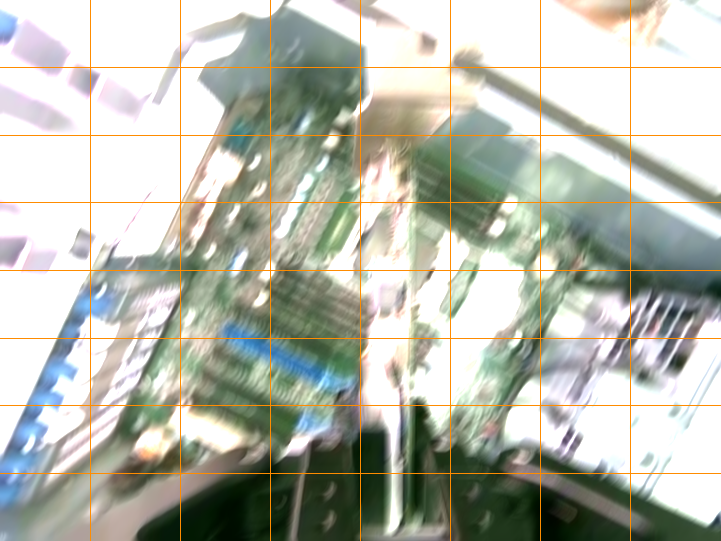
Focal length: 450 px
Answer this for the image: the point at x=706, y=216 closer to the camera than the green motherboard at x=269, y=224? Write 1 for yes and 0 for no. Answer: 1
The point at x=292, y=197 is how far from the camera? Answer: 14.2 inches.
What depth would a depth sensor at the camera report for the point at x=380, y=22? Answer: The depth is 8.3 inches.
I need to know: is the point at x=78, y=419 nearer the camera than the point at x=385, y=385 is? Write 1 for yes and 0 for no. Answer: 0
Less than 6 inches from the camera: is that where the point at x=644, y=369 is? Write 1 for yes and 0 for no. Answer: 0
